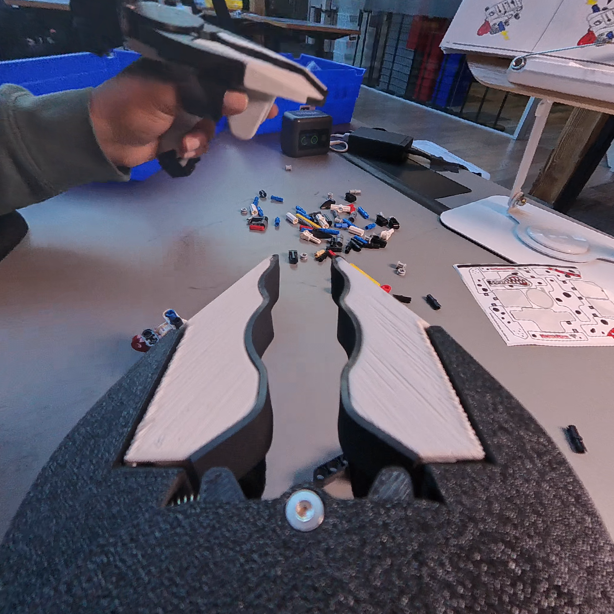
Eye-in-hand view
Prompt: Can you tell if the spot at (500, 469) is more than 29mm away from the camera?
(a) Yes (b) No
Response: a

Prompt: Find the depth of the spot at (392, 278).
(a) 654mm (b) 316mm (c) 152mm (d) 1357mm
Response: b

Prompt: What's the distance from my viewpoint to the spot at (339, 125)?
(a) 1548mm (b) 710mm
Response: b

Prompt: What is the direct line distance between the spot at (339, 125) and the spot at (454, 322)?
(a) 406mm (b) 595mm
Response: b

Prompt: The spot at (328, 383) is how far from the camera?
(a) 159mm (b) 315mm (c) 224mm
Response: c

